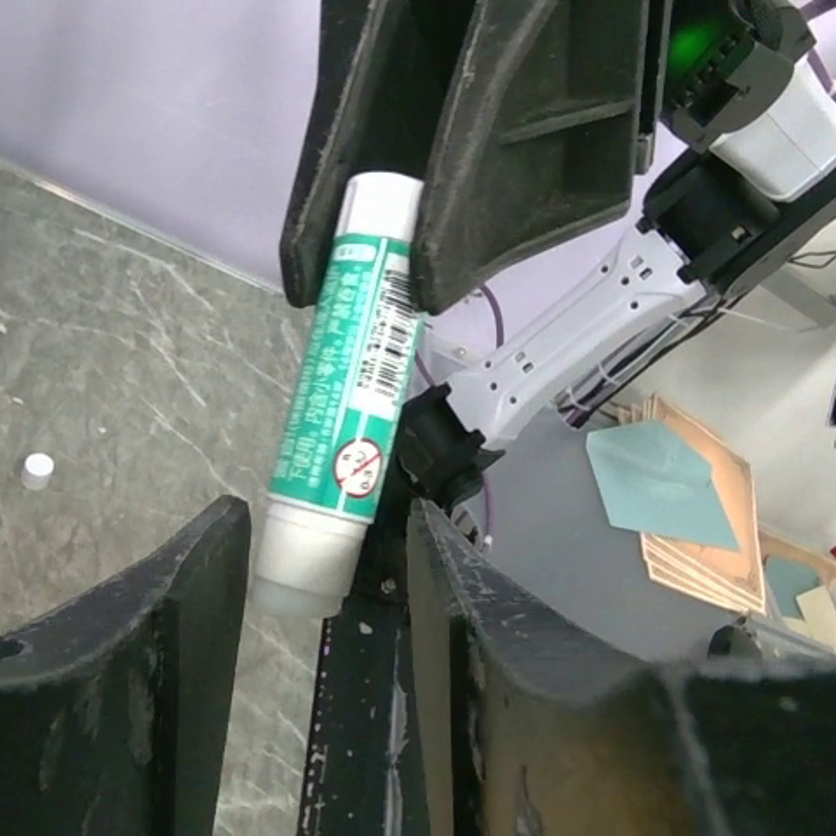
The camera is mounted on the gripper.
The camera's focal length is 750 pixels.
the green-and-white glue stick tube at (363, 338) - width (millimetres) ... 18
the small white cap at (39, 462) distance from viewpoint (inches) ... 22
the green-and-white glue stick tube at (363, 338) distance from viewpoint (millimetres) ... 126
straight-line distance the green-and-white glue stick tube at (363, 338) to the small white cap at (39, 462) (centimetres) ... 48
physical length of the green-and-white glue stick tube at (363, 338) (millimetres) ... 77
